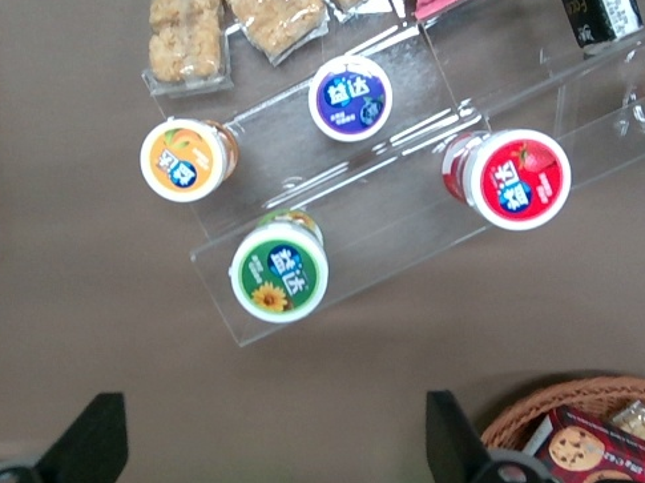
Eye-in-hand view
How far off is the surface at x=33, y=166 from whoever took this picture?
A. 11 in B. 20 in
B. 20 in
How far off is the surface at x=242, y=44 from whoever took this picture?
A. 11 in B. 19 in
B. 19 in
How far off is the surface at x=146, y=59 from whoever took this picture?
A. 13 in B. 28 in C. 42 in D. 19 in
D. 19 in
How far off is the surface at x=330, y=166 from whoever took this picture?
A. 14 in B. 10 in C. 29 in D. 20 in
D. 20 in
How far off is the surface at x=12, y=32 from whoever took this picture?
A. 19 in B. 4 in C. 9 in
A. 19 in
How far off is the surface at x=468, y=429 from whoever took this picture?
A. 5 in B. 2 in
A. 5 in
Tell me the distance between the camera and the surface at x=381, y=119.
A. 13 in B. 8 in C. 22 in D. 4 in
A. 13 in
